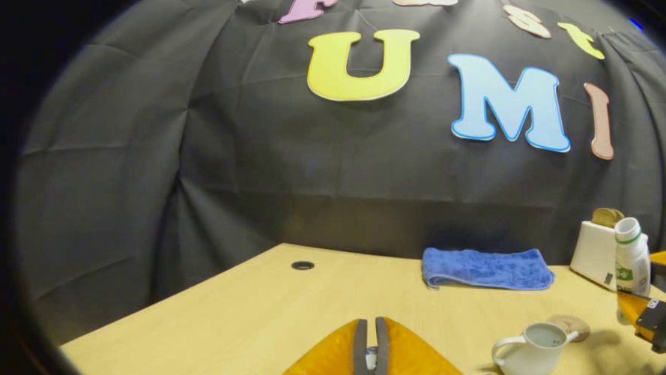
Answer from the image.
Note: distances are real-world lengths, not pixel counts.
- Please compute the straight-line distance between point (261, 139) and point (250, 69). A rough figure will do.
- About 33 centimetres.
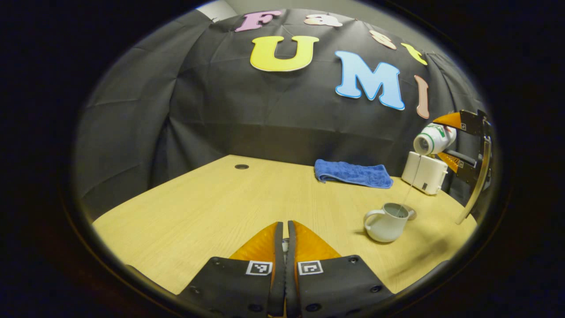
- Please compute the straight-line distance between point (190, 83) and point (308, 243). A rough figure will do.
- About 93 centimetres.
